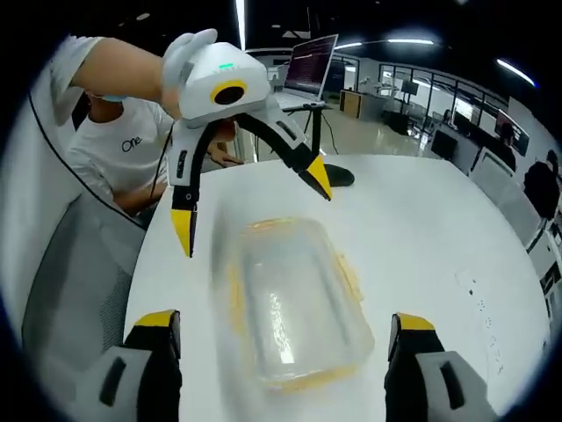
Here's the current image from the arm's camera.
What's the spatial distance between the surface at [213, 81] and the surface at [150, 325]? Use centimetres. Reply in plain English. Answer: Measured point to point, the surface at [213, 81] and the surface at [150, 325] are 15.6cm apart.
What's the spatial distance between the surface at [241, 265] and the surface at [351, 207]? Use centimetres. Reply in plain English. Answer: Measured point to point, the surface at [241, 265] and the surface at [351, 207] are 23.9cm apart.
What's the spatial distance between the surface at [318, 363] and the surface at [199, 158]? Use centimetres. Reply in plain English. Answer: Measured point to point, the surface at [318, 363] and the surface at [199, 158] are 25.6cm apart.
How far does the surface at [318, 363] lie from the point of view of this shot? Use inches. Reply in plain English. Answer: Relative to the camera, the surface at [318, 363] sits at a depth of 6.5in.
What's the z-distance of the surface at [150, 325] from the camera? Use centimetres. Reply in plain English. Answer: In this image, the depth of the surface at [150, 325] is roughly 6.7cm.
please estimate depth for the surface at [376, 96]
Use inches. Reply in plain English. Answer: Measured from the camera, the surface at [376, 96] is 136.5in away.
